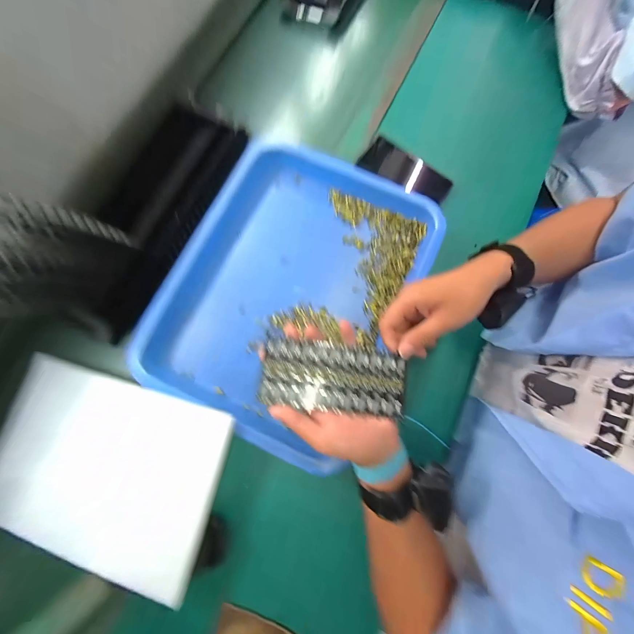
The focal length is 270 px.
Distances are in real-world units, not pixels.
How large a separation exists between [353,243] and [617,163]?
0.671 metres

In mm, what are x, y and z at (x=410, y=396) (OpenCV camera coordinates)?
(157, 133, 454)

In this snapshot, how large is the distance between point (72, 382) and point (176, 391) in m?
0.197

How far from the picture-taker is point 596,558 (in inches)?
7.19

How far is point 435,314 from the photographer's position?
0.292 meters

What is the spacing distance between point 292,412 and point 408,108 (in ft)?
2.168

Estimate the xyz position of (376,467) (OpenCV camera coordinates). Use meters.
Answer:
(0.064, 0.161, 0.290)

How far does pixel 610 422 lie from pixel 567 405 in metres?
0.032

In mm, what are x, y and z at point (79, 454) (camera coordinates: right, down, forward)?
(-336, 195, 383)

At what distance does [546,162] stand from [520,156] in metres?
0.063

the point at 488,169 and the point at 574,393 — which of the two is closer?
the point at 574,393

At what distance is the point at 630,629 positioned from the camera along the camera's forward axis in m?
0.154

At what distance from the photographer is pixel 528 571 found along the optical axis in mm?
210

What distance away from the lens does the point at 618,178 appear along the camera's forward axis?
62.3cm

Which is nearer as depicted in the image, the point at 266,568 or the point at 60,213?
the point at 60,213

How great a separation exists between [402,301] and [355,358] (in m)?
0.084

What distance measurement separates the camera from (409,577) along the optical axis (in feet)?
1.036

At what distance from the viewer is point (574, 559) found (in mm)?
191

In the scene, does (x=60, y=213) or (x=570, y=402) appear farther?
(x=60, y=213)

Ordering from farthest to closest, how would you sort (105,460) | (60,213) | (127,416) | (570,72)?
(570,72) → (127,416) → (105,460) → (60,213)

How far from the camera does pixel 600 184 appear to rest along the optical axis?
64.5 cm

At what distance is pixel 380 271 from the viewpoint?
1.415ft

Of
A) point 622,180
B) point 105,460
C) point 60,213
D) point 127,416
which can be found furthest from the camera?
point 622,180
